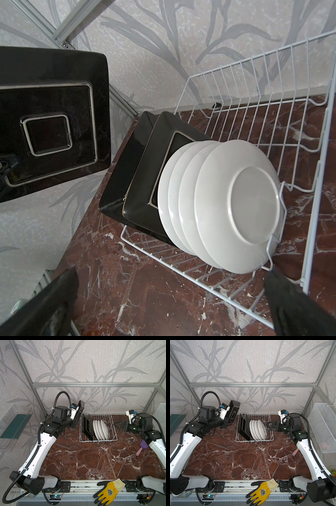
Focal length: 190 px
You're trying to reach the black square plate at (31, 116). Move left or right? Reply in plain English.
Left, no doubt.

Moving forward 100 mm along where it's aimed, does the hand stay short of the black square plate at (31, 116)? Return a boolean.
True

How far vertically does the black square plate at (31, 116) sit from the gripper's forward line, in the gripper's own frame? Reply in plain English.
I'd say 31 mm up.

